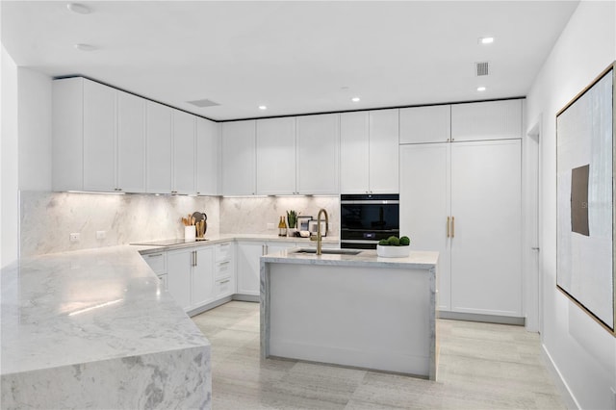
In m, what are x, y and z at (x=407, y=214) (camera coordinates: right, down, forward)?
(1.24, 0.11, 5.28)

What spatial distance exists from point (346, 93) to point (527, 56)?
6.04 ft

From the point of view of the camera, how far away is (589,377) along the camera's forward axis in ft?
7.81

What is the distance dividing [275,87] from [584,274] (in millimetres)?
3295

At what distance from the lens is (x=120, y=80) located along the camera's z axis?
163 inches

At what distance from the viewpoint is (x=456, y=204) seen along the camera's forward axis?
16.7ft

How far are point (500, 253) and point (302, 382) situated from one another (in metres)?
2.93

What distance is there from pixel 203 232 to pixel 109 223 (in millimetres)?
1341

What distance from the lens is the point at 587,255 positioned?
2232 mm

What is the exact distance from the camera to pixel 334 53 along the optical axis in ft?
11.4

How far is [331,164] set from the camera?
5.71m

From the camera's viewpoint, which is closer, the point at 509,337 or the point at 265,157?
the point at 509,337

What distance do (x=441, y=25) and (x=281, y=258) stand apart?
2.19 meters

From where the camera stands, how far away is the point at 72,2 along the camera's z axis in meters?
2.58

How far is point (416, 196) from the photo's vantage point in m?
5.25

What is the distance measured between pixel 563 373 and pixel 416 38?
264 cm

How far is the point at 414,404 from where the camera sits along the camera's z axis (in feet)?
9.46

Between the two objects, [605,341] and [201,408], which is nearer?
[201,408]

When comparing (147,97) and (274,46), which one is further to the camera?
(147,97)

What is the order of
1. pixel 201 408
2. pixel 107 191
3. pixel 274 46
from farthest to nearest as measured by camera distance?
pixel 107 191, pixel 274 46, pixel 201 408

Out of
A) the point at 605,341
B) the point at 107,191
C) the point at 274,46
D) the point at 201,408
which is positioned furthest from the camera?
the point at 107,191

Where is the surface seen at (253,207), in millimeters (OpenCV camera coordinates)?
(-837, 37, 6539)

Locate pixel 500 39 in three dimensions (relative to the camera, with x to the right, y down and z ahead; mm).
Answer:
(1440, -1238, 3186)
